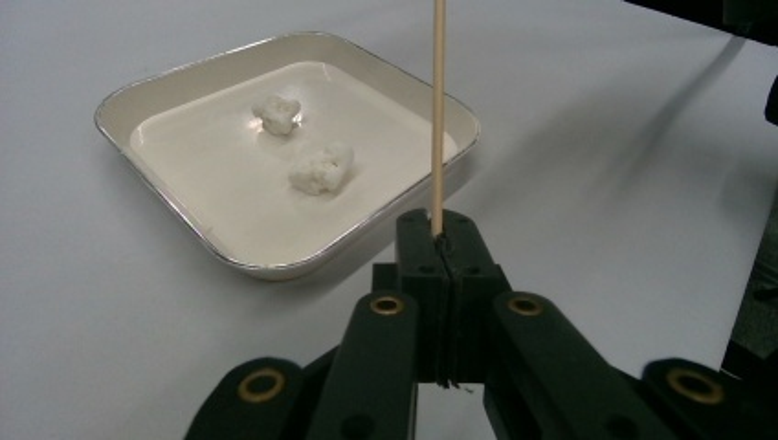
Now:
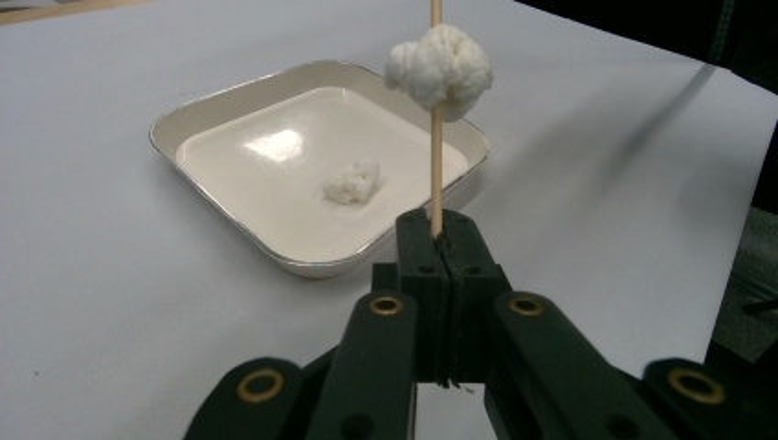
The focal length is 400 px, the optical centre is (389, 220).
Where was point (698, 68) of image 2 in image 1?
[725, 42]
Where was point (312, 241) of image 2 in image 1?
[273, 237]
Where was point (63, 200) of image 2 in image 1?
out of view
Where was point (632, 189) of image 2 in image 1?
[641, 178]
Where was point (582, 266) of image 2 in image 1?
[580, 268]
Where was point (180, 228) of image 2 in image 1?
[126, 222]
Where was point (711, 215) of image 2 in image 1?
[730, 207]
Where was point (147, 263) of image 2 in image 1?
[83, 263]
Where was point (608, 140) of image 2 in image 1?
[616, 121]
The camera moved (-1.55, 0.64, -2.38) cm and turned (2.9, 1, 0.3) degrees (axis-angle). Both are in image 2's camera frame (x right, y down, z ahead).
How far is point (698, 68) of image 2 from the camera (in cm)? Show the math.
Same point in image 1: (725, 42)
Lens distortion: small
With the camera's turn undone = (725, 42) rotated by (-2.9, -1, -0.3) degrees = (706, 66)
Shift in x = 706 − 698 = 8 px, too small to triangulate
Depth by eye ≈ 39.3 cm
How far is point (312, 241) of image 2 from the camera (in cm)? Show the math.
Same point in image 1: (273, 237)
Lens distortion: small
With the camera's turn undone = (273, 237) rotated by (-2.9, -1, -0.3) degrees = (265, 258)
Shift in x = 265 − 312 = -47 px
Pixels from centre = 265 − 389 = -124 px
Depth = (focal length × move right − pixels from centre × move ahead) ÷ shift = (400 × (-1.55) − (-124) × (-2.38)) ÷ (-47) = (-620 − 295.12) ÷ (-47) = -915.12 ÷ (-47) = 19.5 cm
